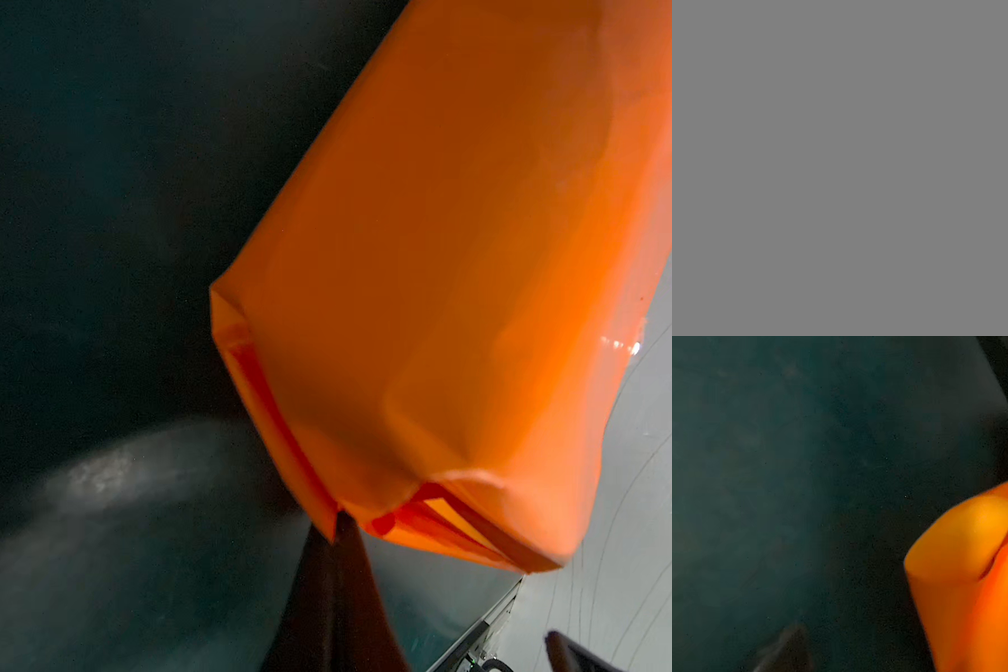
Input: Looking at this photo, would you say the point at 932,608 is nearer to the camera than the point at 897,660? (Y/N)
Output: Y
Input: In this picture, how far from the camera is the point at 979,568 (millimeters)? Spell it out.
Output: one hundred twenty millimetres
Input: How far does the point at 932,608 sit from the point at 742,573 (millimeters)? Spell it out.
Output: fifty-eight millimetres
